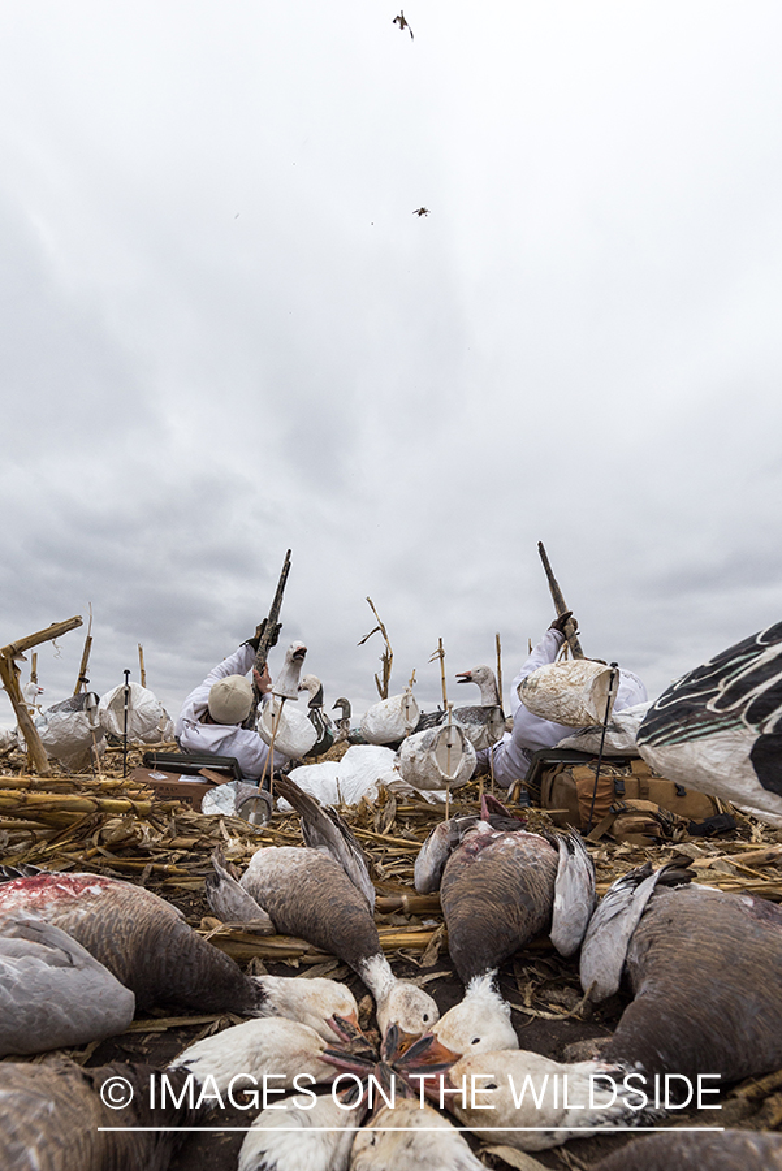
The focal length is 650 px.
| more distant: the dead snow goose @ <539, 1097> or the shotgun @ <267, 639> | shotgun |
